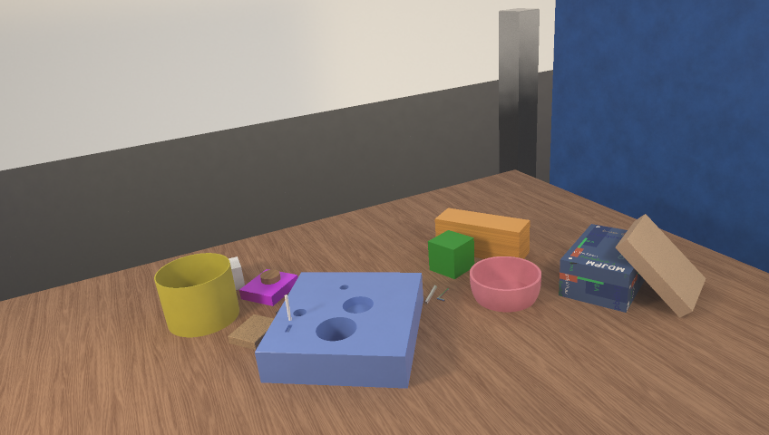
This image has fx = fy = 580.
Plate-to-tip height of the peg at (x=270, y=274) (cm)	1 cm
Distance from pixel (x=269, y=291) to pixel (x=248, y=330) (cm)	10 cm
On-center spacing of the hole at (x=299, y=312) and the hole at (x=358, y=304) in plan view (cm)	8 cm
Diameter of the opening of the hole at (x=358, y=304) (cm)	4 cm
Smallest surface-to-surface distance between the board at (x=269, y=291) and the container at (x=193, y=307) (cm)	1 cm
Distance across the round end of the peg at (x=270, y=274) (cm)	3 cm
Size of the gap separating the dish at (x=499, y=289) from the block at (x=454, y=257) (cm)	4 cm
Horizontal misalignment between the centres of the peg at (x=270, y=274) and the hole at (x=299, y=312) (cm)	17 cm
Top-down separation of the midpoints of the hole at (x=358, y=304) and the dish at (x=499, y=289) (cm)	23 cm
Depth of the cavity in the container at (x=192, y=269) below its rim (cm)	8 cm
